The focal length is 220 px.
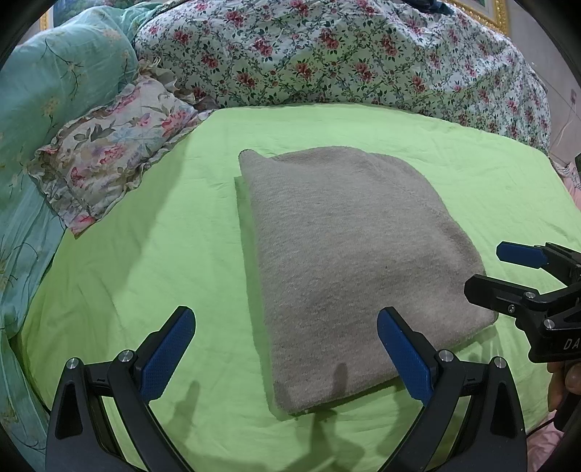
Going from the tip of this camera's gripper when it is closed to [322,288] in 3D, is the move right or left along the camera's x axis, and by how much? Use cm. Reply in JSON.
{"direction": "right", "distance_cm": 2.7}

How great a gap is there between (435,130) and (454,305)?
0.466 meters

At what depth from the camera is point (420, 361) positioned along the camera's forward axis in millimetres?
61

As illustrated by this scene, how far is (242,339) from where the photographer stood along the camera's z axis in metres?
0.197

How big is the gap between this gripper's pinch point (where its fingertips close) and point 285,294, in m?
0.033

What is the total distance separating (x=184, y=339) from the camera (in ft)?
0.299

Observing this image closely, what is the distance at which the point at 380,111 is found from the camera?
1.447 feet

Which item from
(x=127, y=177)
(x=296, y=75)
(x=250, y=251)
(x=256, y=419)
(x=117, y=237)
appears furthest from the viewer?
(x=296, y=75)

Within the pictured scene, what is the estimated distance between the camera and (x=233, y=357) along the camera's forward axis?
0.186m

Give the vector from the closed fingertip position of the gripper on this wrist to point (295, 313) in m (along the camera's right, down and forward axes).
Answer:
(0.006, 0.014, 0.026)

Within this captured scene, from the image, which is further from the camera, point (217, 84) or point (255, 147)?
point (217, 84)

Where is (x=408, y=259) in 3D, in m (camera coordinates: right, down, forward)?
(0.105, 0.013, 0.174)

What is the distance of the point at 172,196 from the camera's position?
33.8 centimetres

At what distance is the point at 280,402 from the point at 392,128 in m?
0.511

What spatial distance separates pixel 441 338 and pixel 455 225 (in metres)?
0.119

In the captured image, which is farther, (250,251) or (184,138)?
(184,138)

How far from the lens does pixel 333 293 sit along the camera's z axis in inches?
6.37

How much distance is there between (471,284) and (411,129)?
0.449 m

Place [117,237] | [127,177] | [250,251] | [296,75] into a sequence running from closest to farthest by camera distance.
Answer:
1. [250,251]
2. [117,237]
3. [127,177]
4. [296,75]

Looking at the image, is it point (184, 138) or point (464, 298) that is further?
point (184, 138)

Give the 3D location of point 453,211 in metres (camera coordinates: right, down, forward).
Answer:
(0.263, -0.053, 0.282)

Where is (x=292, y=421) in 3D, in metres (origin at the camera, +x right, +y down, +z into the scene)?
(0.005, 0.147, 0.146)

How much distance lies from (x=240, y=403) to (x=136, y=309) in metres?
0.160

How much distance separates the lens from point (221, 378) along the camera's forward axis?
0.173 meters

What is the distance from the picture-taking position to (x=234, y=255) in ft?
0.847

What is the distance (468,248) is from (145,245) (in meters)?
0.404

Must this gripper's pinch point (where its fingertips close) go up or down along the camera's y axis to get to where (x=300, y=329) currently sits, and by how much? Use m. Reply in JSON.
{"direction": "down", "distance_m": 0.026}
